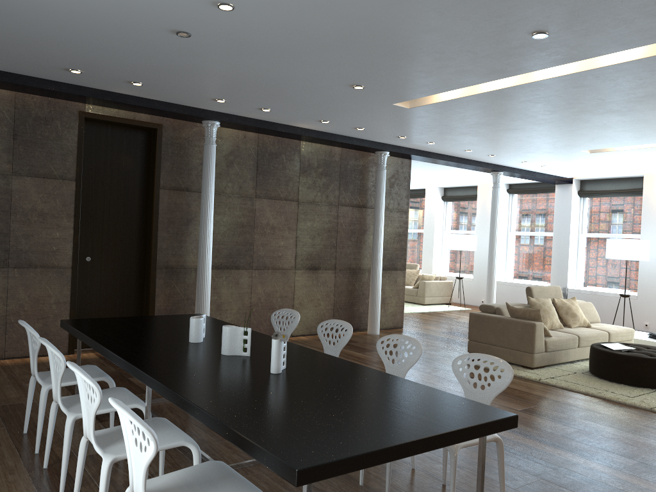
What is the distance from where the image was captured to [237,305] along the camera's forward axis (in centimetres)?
784

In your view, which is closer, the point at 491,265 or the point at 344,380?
the point at 344,380

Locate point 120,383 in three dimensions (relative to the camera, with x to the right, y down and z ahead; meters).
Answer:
(-1.99, 1.32, 5.44)

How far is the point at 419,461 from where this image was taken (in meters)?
3.85

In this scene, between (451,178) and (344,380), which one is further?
(451,178)

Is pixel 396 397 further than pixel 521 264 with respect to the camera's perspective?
No

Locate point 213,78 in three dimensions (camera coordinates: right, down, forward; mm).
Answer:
(-1128, -1643, 5572)

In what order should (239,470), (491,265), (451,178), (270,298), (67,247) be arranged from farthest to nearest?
(451,178) → (491,265) → (270,298) → (67,247) → (239,470)

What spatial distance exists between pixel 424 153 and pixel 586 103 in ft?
11.9

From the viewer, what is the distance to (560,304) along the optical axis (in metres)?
8.15

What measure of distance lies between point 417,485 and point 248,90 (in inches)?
165

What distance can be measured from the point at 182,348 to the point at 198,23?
2321mm

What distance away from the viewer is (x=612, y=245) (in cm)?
1010

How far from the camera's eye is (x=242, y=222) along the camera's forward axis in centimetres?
783

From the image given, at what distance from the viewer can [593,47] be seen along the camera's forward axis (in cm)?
422

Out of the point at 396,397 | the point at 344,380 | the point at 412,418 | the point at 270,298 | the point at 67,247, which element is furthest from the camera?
the point at 270,298

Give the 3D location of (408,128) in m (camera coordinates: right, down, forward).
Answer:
(1.07, -1.56, 7.56)

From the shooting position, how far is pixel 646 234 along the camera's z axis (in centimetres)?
1082

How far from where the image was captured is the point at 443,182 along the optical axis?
14041 mm

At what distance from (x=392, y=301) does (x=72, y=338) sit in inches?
199

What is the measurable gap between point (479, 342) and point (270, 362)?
4.77 metres

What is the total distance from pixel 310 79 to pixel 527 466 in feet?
12.5

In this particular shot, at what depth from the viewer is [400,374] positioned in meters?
3.85
